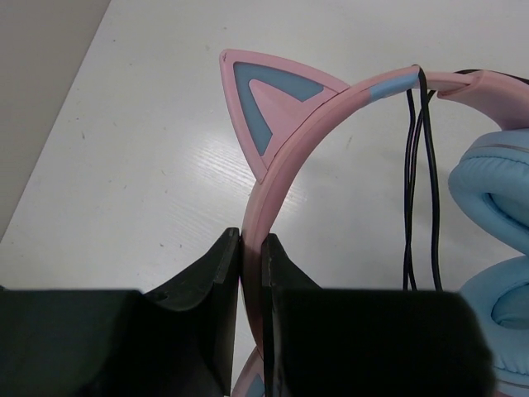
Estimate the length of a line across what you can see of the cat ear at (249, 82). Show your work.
Physical span: about 4.3 cm
Endpoints: (221, 56), (297, 128)
Span in the image = sqrt((297 - 221)^2 + (128 - 56)^2) = 105 px
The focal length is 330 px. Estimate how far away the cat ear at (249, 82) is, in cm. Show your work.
Distance = focal length * physical span / span in the image = 330 * 4.3 / 105 = 13.5 cm
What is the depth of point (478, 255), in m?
0.363
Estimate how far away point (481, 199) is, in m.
0.167
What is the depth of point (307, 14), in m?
0.396
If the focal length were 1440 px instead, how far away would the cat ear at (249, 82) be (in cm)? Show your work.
Distance = focal length * physical span / span in the image = 1440 * 4.3 / 105 = 59.0 cm
